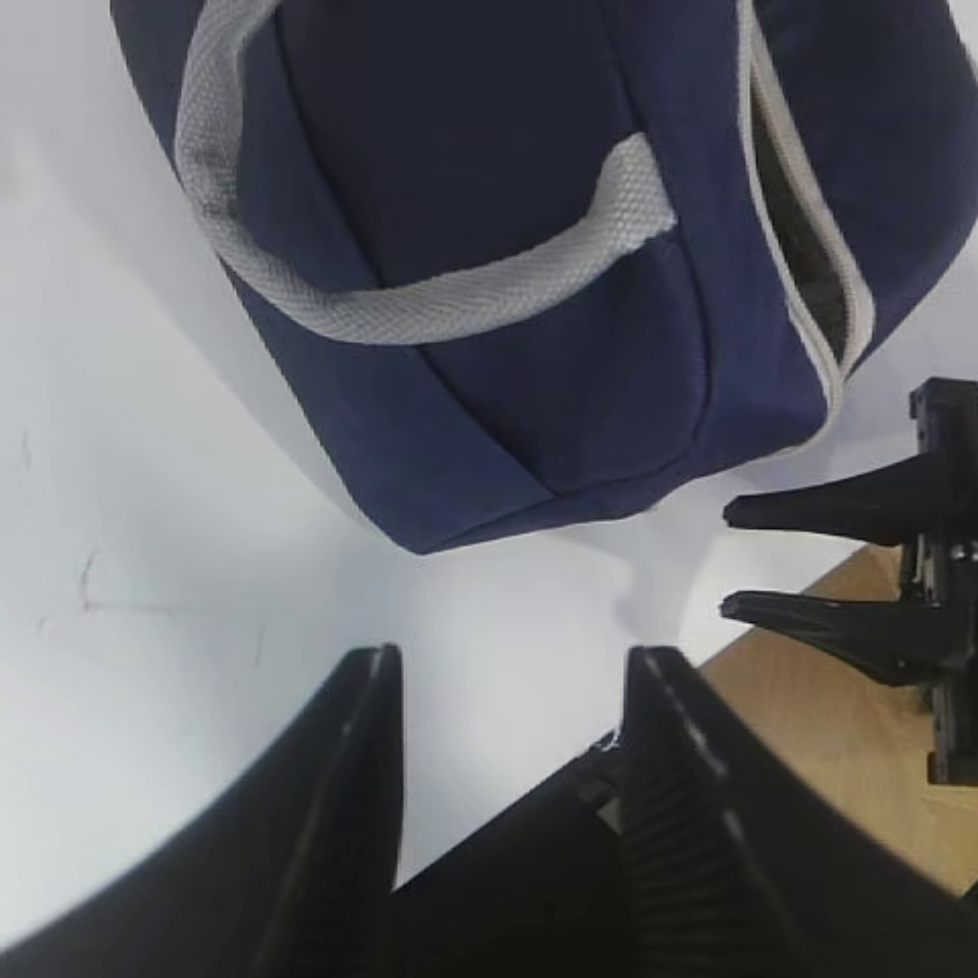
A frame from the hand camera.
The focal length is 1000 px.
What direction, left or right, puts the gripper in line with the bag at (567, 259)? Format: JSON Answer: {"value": "right"}
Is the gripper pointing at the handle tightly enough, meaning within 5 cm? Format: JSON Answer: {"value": true}
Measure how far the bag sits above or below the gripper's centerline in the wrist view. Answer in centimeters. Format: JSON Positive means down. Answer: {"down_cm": -3.5}
